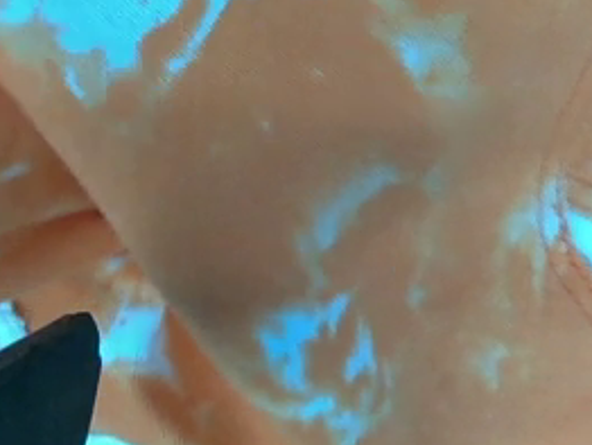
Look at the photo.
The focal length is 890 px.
(1) Does point 260,136 lie beyond 300 mm of the camera? Answer yes or no.
Solution: No
(2) Let me know the depth of the trousers seen at 382,105. (Unit: mm) Roughly is fine. Answer in a sentence.
Solution: The trousers seen at 382,105 appear at a camera distance of 178 mm.
(3) Kindly provide the distance between point 77,272 and point 41,46. (Unit: mm) Roughly is fine. Answer in a sentence.
Solution: Measured point to point, point 77,272 and point 41,46 are 52 mm apart.
(4) I'd like the distance from the camera to point 41,46. (Unit: mm) Roughly is fine. Tell me briefly.
Solution: The image puts point 41,46 at a depth of 168 mm.
